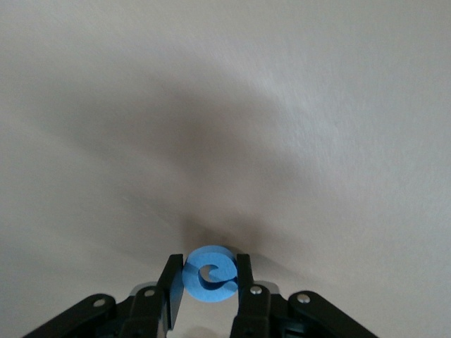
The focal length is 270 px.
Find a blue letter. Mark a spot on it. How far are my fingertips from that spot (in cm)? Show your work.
Where the fingertips would meet: at (209, 269), depth ~ 16.4 cm
Blue letter: at (210, 274), depth ~ 14.9 cm
Ahead = object depth - fingertip depth = 14.9 - 16.4 = -1.5 cm
Right of the fingertips ~ 0.2 cm
Down from the fingertips ~ -0.2 cm
Distance = sqrt(ahead**2 + right**2 + down**2) = sqrt((-1.5)**2 + 0.2**2 + (-0.2)**2) = 1.5 cm
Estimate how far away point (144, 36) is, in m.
0.138
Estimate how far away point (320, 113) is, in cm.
14.4
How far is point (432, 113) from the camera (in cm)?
14.1
